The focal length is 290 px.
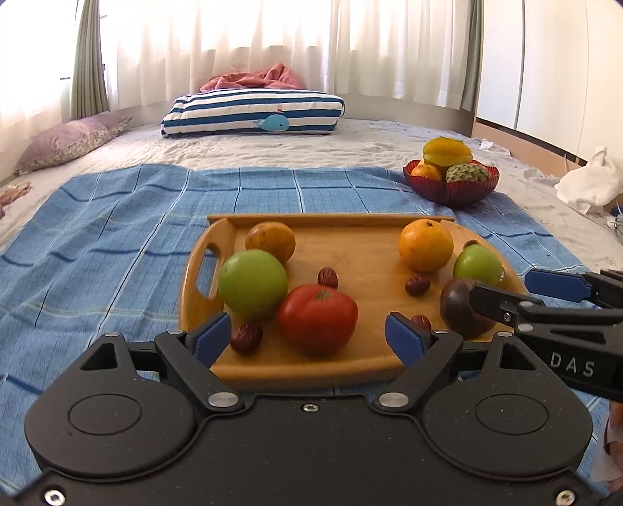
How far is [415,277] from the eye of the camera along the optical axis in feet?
0.979

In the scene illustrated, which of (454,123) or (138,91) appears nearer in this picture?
(138,91)

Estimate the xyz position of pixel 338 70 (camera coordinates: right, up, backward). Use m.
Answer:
(0.148, 0.969, -1.399)

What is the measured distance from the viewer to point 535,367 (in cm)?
6.2

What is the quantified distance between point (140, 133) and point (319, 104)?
0.906 metres

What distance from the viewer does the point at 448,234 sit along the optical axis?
315 mm

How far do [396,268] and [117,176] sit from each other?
563 millimetres

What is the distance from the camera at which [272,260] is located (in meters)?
0.251

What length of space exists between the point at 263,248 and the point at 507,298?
0.227 m

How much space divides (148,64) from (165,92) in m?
0.219

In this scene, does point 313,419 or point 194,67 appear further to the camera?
point 194,67

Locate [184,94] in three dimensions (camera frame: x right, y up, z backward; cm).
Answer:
(-69.6, 83.2, -133.4)

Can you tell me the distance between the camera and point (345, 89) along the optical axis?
145.9 centimetres

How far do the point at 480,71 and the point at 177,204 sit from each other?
1749 millimetres

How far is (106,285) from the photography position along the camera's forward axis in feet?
0.885

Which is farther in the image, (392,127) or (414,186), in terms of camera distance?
(392,127)

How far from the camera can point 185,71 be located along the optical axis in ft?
4.189

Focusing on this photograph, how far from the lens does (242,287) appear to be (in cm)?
23.5

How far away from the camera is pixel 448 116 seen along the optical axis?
1581mm

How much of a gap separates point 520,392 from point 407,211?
0.469m

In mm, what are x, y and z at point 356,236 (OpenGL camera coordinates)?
(62, 12, -394)

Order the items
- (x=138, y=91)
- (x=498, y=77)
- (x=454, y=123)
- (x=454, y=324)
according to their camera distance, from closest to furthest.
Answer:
(x=454, y=324) < (x=498, y=77) < (x=138, y=91) < (x=454, y=123)

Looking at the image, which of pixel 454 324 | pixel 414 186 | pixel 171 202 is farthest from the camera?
pixel 414 186
